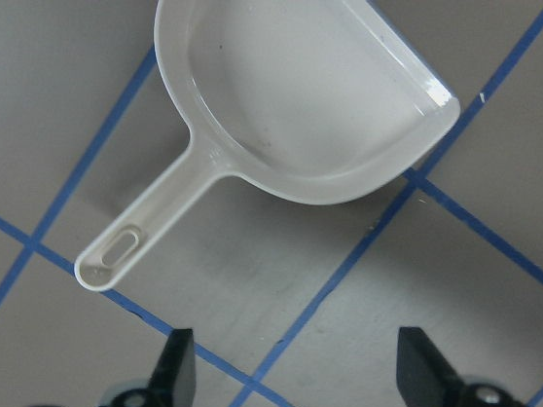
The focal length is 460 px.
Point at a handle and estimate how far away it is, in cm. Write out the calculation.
Position in the image: (165, 200)
Edge pixels: (82, 285), (213, 151)
Size in pixels = sqrt((213 - 82)^2 + (285 - 151)^2) = 187 px
True size: about 14.8 cm
Depth = focal length * true size / size in pixels = 460 * 14.8 / 187 = 36.4 cm
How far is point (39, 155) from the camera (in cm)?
38.2
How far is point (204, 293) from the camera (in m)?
0.412
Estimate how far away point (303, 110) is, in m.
0.375
